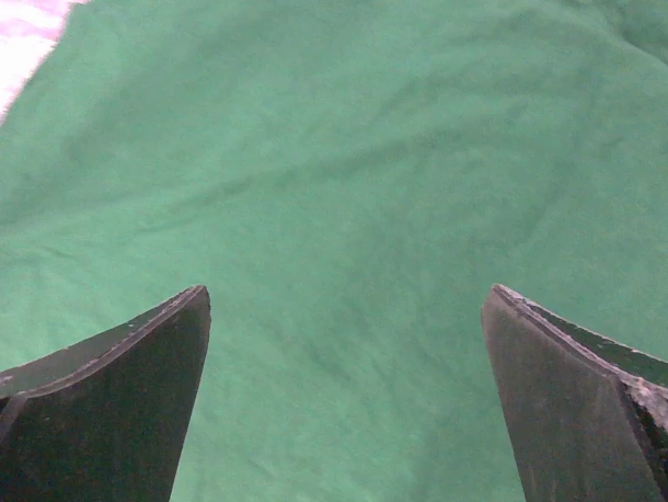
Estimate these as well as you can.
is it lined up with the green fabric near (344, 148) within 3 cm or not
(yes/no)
No
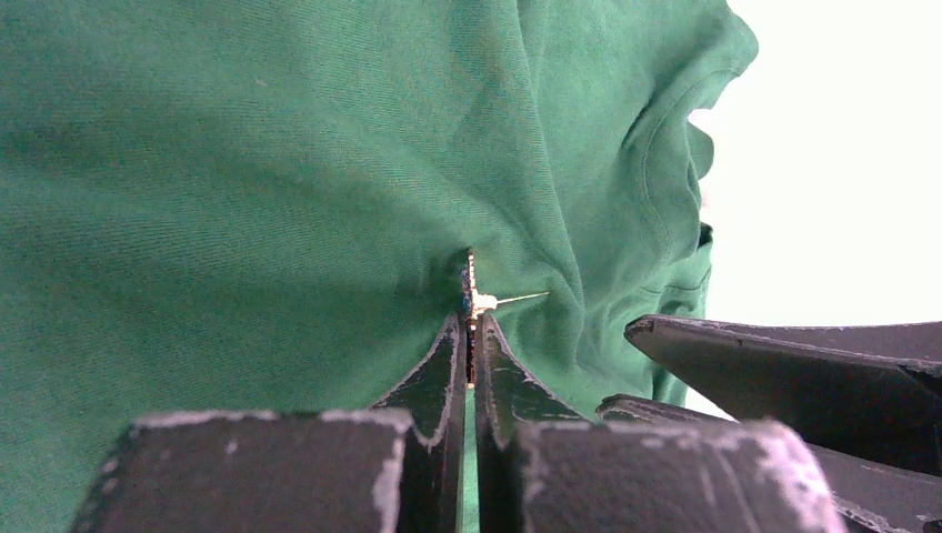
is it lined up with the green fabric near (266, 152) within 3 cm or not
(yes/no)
No
